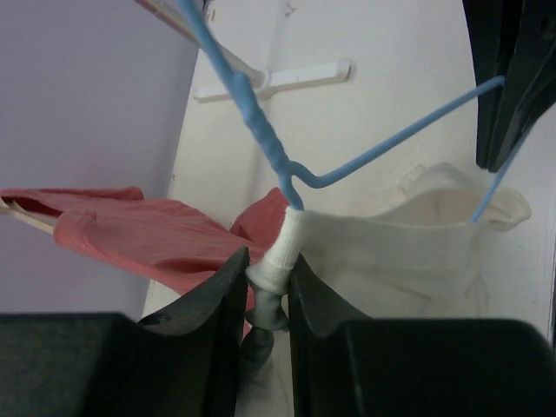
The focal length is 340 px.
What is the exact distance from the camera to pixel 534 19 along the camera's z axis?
14.7 cm

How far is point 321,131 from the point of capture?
58.2 centimetres

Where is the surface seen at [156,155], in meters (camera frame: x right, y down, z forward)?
(-0.292, -0.127, 0.776)

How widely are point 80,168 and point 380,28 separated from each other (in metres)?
0.599

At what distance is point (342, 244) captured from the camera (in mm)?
158

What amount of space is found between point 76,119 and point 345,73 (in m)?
0.501

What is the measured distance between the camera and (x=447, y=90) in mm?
478

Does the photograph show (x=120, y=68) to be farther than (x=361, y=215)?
Yes

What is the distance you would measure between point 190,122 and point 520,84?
2.334 ft

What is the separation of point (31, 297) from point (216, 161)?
41.8cm

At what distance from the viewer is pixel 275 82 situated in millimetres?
632

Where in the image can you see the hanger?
(400, 140)

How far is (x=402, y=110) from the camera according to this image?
20.05 inches

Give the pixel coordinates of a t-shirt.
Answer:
(148,235)

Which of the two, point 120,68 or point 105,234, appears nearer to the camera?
point 105,234

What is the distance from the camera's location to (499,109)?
179 mm

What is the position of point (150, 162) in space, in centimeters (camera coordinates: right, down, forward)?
(-30.1, -11.0, 76.5)

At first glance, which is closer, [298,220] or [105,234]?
[298,220]

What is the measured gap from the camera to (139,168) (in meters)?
0.745
